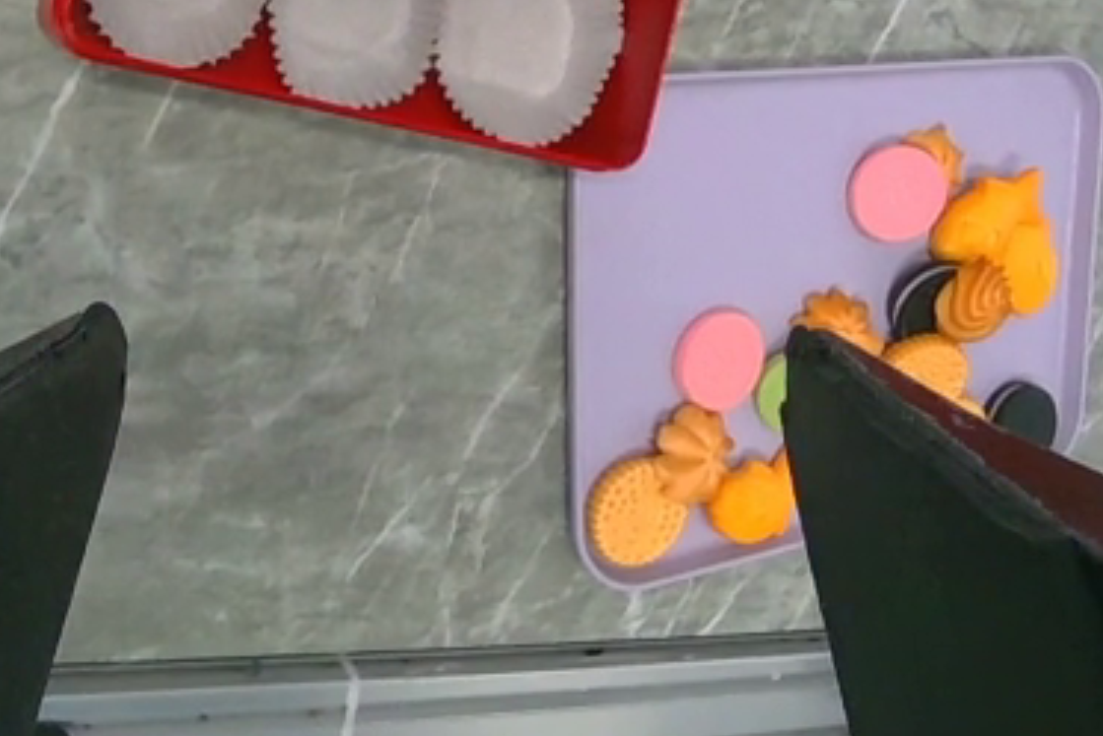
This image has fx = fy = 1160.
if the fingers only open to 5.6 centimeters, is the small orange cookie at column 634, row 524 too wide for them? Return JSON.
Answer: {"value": false}
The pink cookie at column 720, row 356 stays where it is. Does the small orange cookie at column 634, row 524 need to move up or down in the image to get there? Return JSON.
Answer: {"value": "up"}
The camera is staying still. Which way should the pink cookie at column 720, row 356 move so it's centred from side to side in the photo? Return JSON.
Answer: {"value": "left"}
